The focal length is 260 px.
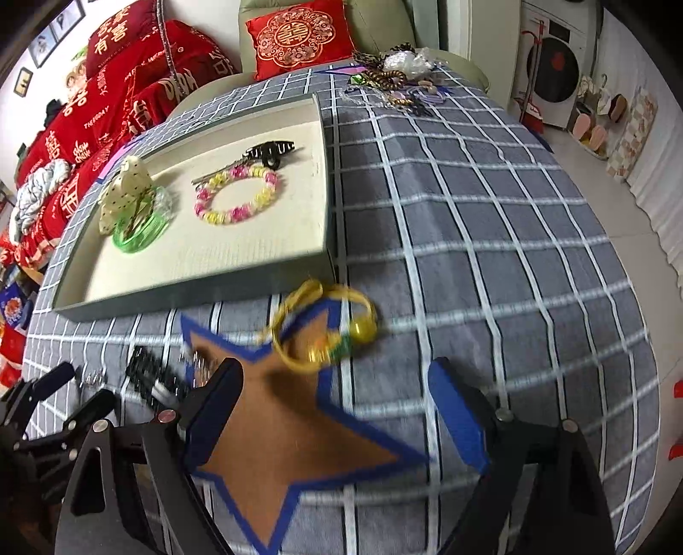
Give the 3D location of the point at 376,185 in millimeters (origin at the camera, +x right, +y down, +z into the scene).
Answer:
(30, -77, 178)

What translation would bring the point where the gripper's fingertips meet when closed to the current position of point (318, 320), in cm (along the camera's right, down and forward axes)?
(-1.0, -2.1, 0.9)

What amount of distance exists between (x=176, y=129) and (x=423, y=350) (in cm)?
50.9

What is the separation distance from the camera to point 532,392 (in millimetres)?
100

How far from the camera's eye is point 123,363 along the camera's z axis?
0.144 meters

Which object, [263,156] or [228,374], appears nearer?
[228,374]

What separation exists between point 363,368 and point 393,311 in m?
0.034

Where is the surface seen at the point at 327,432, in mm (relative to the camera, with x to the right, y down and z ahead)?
(-3, 67, 112)

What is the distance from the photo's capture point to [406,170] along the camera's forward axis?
0.180 metres

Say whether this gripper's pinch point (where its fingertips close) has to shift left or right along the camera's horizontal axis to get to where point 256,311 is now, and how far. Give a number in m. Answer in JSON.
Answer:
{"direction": "left", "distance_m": 0.046}

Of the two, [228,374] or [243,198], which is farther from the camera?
[243,198]

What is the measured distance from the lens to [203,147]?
24.6 centimetres

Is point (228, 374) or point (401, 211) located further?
point (401, 211)

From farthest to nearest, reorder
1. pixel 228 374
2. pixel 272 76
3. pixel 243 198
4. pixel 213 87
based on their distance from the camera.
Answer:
pixel 272 76 > pixel 213 87 > pixel 243 198 > pixel 228 374

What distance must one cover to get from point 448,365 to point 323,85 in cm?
40.1

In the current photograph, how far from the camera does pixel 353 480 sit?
0.324 ft

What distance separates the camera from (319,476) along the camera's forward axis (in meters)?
0.102

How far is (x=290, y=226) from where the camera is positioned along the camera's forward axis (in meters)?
0.170

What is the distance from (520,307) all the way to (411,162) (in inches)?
5.28

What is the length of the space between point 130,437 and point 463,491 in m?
0.138

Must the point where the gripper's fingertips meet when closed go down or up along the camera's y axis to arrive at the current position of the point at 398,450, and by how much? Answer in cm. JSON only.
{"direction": "down", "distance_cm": 3.7}

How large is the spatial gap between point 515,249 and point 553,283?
3.4 cm

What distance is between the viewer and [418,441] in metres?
0.103

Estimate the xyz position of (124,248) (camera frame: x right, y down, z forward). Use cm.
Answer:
(-19.8, -4.1, 18.6)

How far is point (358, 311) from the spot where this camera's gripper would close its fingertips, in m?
0.030

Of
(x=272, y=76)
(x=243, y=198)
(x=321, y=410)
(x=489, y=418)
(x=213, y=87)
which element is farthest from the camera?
(x=272, y=76)

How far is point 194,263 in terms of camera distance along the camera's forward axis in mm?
170
